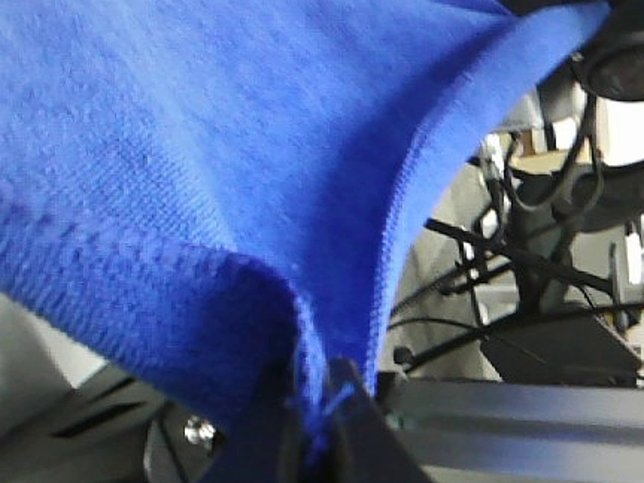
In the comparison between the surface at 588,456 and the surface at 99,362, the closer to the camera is the surface at 588,456.
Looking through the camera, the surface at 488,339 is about 204.5 centimetres away.
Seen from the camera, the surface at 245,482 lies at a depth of 8.2 centimetres.
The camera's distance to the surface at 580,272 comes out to 199.8 centimetres.
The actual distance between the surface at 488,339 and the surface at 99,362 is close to 167.4 centimetres.
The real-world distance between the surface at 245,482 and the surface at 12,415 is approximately 40.7 centimetres.
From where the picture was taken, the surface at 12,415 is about 44.1 centimetres away.
